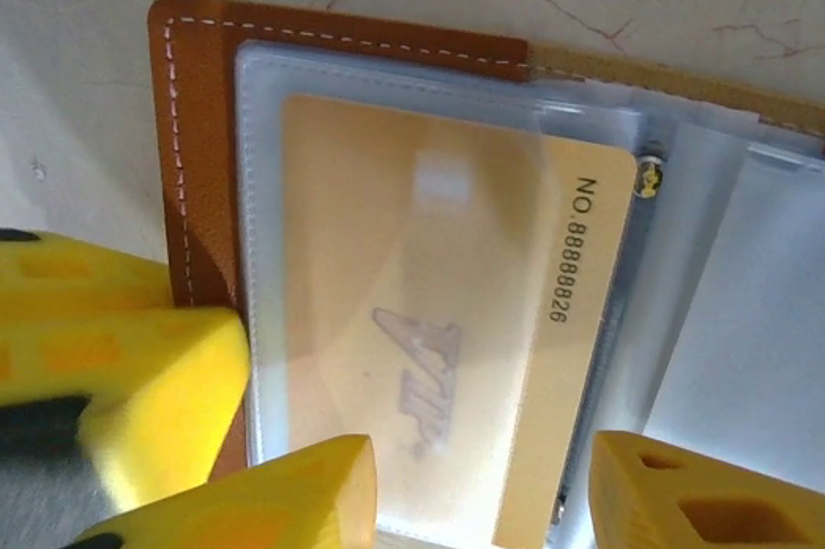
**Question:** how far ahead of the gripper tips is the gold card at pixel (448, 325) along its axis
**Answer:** 0.019 m.

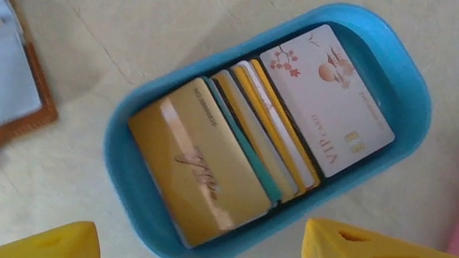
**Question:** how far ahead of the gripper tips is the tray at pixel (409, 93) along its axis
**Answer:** 0.138 m.

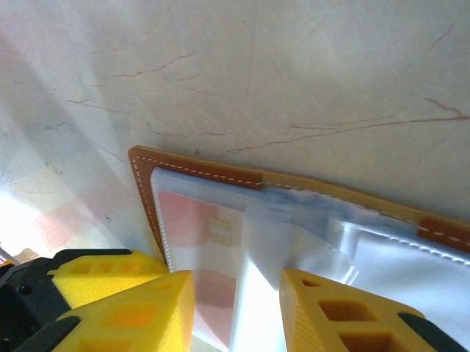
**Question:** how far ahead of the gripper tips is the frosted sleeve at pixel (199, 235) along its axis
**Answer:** 0.018 m.

